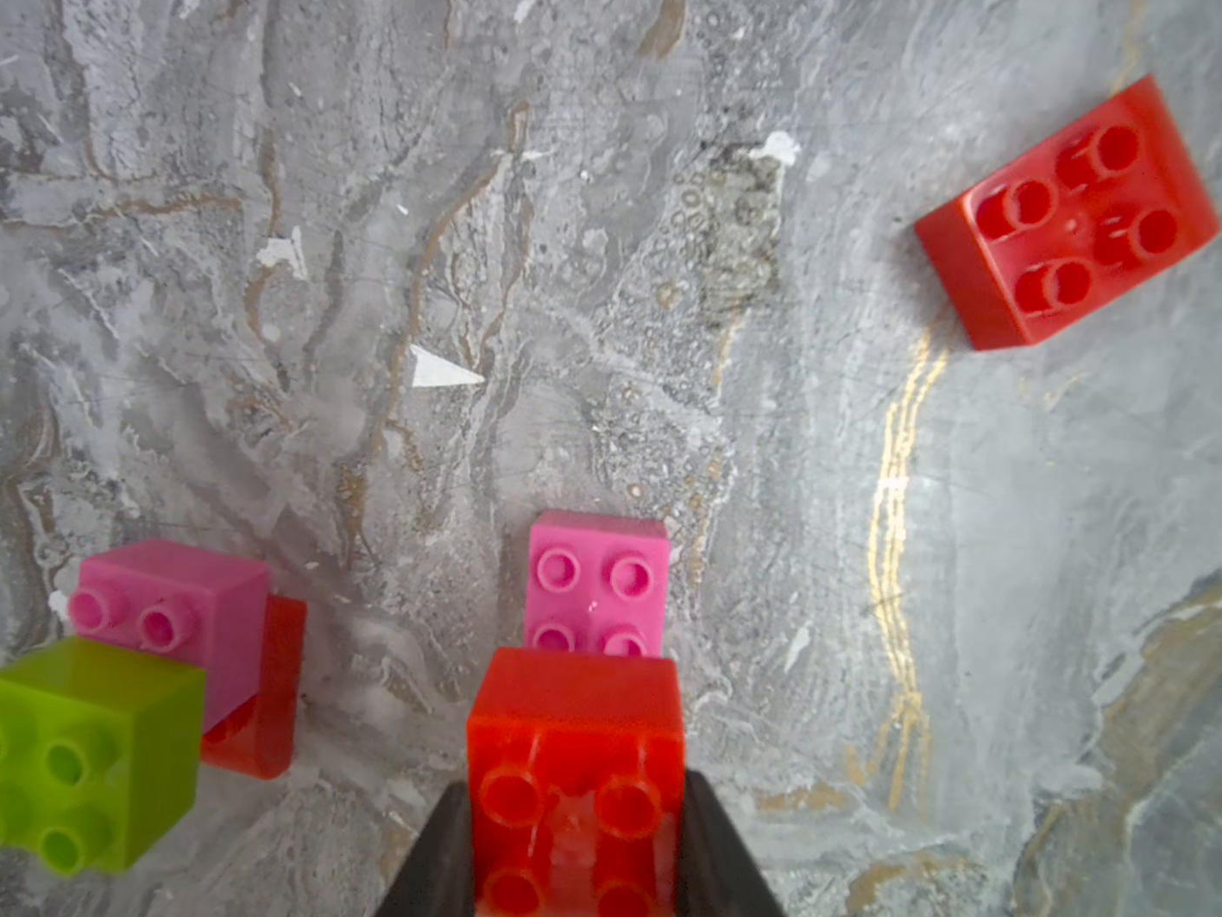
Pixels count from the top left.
Could you tell me the width of the red lego brick @ (1063, 230)? (in cm) 3.1
Camera distance of the pink brick @ (171, 601)? (in cm) 11.9
distance camera the red lego brick @ (1063, 230)
(in cm) 11.2
